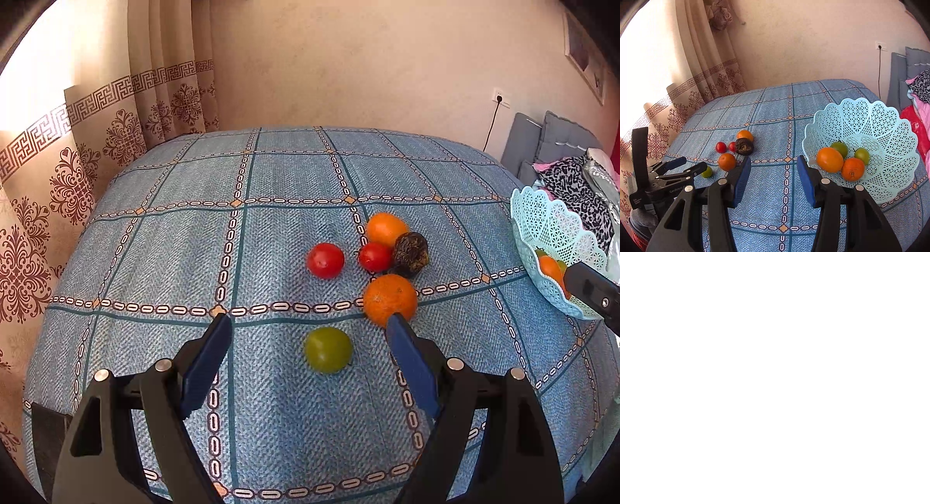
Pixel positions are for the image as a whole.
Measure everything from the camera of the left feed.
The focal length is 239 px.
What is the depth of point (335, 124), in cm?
102.2
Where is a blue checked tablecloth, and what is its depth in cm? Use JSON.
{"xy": [270, 174], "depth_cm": 28.9}
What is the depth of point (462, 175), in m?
0.333
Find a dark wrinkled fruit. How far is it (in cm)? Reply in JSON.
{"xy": [411, 252], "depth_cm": 17.7}
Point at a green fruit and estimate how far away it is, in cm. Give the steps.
Location: (326, 350)
Edges: (305, 358), (352, 340)
Span in pixels = √((352 − 305)² + (358 − 340)²) = 50 px
Actual span ≈ 3.0 cm
Distance from the camera = focal length × actual span ÷ span in pixels = 239 × 3.0 ÷ 50 = 14.3 cm
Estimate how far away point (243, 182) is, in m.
0.276
